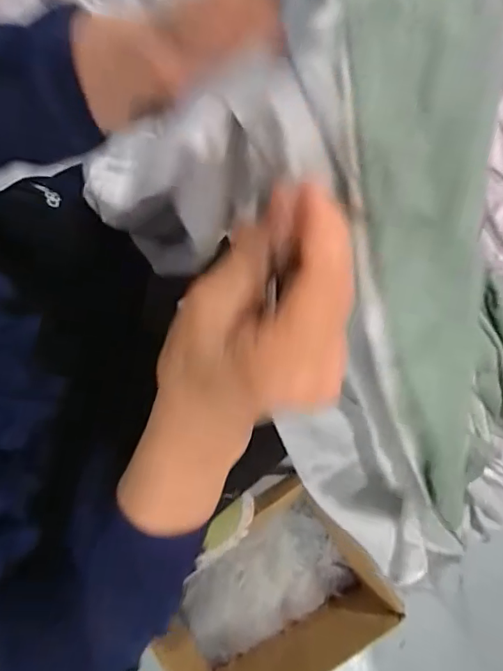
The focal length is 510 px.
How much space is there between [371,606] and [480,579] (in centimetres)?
23.5

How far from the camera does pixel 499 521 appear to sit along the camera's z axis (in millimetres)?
850

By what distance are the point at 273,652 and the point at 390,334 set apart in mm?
693

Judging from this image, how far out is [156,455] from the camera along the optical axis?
0.872ft

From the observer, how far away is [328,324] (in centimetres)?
19.1

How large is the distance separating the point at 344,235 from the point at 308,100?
7.7 cm

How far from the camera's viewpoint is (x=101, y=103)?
0.972 ft

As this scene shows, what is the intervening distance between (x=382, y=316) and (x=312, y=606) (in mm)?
666

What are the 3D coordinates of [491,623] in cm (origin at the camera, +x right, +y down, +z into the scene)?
(40.0, 47.3, 87.5)

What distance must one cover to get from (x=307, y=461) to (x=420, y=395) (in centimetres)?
17.4

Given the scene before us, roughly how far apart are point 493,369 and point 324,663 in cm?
49.3

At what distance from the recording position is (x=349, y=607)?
800mm

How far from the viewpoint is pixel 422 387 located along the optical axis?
0.939 feet

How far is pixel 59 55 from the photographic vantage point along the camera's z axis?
0.29m

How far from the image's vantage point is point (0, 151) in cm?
33.4

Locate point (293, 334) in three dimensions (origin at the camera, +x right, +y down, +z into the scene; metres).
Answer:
(0.016, -0.001, 0.193)

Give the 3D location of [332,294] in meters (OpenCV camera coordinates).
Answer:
(0.030, -0.016, 0.189)

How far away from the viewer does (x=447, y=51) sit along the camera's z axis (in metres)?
0.20
